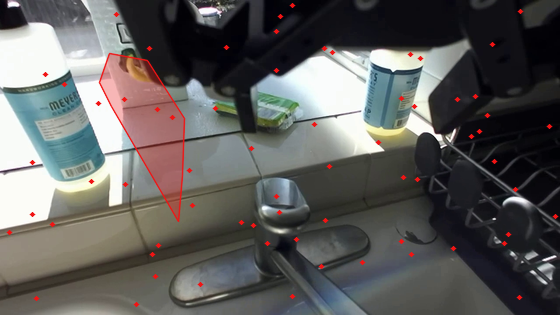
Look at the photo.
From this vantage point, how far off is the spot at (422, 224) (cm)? 36.0 centimetres
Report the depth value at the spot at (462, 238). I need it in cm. 32.4 centimetres
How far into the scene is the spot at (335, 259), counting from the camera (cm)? 31.0 centimetres
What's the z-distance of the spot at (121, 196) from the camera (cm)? 29.5 centimetres
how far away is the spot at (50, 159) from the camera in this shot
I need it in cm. 28.2 centimetres
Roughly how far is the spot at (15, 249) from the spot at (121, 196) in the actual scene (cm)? 9.4 centimetres
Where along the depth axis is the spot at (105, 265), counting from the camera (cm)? 31.2 centimetres
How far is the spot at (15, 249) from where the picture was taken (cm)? 27.5 centimetres
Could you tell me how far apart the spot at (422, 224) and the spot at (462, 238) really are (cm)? 4.4 centimetres
